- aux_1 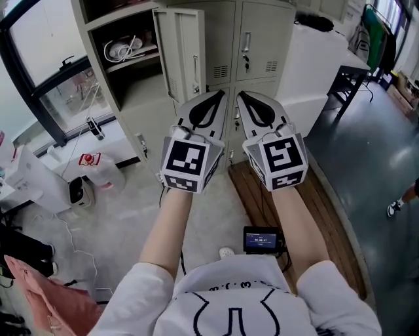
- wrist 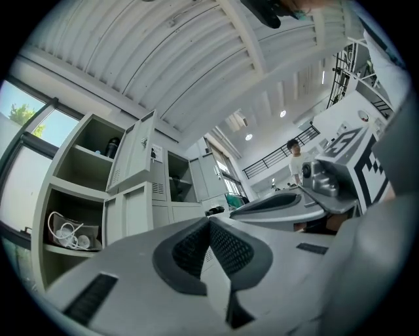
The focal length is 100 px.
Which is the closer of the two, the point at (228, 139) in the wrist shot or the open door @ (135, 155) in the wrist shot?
The open door @ (135, 155) in the wrist shot
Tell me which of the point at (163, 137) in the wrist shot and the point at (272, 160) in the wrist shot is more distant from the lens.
The point at (272, 160) in the wrist shot
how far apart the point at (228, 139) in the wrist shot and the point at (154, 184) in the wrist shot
5.68 m
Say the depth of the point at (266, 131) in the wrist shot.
6.21 m
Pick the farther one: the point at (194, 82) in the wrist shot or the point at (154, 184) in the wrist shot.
The point at (194, 82) in the wrist shot
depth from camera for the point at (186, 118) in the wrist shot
1.67 m
